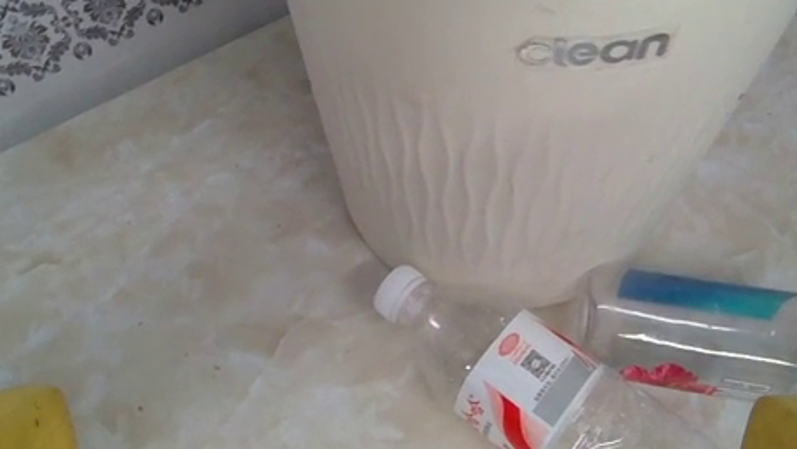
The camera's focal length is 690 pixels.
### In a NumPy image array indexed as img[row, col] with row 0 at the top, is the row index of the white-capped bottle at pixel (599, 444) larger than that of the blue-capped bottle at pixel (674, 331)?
yes

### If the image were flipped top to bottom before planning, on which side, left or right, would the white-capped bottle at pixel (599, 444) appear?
right

